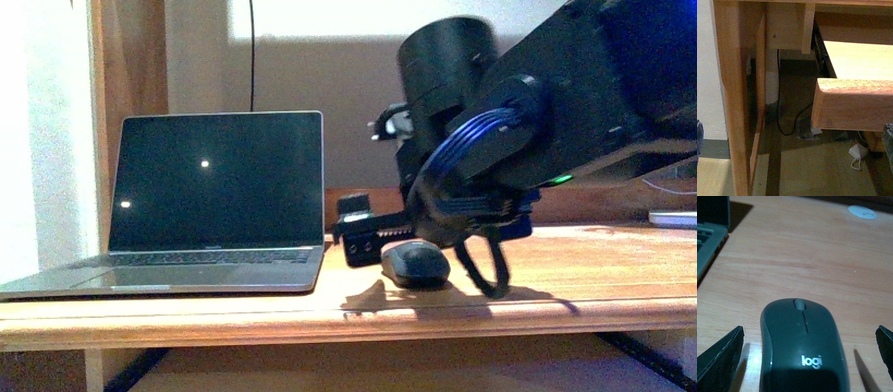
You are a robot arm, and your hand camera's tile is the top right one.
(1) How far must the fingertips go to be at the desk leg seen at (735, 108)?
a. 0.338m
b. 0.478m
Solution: a
